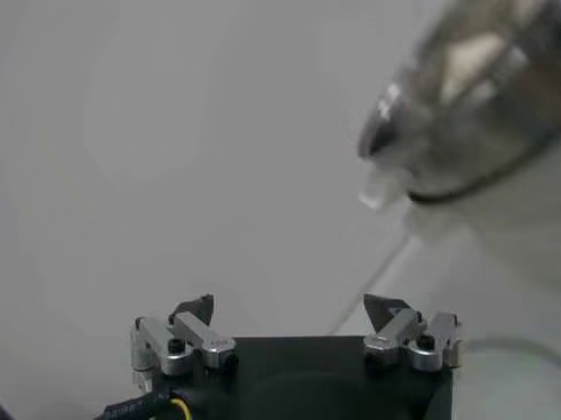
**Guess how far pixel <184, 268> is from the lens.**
Close to 706mm.

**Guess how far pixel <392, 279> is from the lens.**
Close to 649mm.

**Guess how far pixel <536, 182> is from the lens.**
Close to 285mm.

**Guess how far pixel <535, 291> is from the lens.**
Close to 382mm.

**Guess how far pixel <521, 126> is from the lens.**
Close to 259mm.

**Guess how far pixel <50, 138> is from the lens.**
Close to 660mm.

